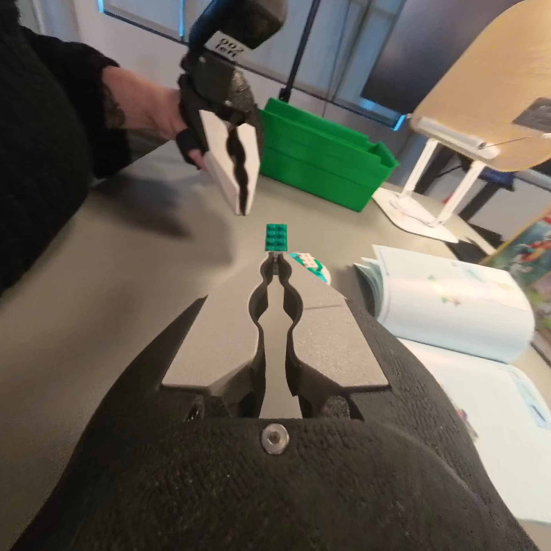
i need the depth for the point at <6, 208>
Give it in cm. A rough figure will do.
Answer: It's about 15 centimeters away.
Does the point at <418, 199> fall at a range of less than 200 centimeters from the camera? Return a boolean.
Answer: True
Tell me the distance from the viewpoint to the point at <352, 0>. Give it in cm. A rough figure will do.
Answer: Somewhere near 201 centimeters.
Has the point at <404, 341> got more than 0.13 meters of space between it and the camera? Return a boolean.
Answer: True
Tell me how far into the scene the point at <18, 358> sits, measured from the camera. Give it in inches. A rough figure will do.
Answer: Maybe 5 inches.
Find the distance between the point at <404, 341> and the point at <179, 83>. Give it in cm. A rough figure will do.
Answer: My estimate is 33 centimeters.
